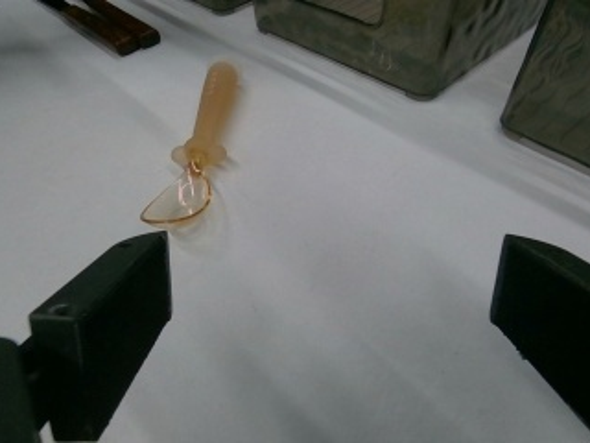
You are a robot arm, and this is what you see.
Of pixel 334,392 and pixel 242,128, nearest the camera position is pixel 334,392.
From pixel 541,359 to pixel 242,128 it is eighteen centimetres.
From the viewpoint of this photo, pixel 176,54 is twenty-eight centimetres away.
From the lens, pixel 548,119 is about eighteen centimetres away.
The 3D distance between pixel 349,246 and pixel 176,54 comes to twenty centimetres.
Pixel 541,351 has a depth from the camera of eight centimetres.
